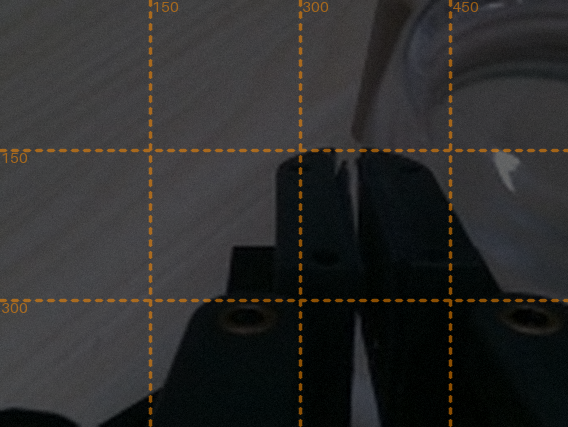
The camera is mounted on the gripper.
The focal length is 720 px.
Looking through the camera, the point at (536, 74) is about 11.9 centimetres away.
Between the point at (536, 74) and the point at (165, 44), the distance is 17.9 centimetres.
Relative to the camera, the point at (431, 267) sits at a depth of 7.9 centimetres.
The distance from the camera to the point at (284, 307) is 7.5 centimetres.
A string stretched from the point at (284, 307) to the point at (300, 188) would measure 2.8 centimetres.
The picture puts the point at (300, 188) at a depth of 10.0 centimetres.
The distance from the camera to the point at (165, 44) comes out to 27.0 centimetres.
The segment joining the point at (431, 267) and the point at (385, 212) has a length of 1.4 centimetres.
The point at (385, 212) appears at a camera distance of 9.1 centimetres.
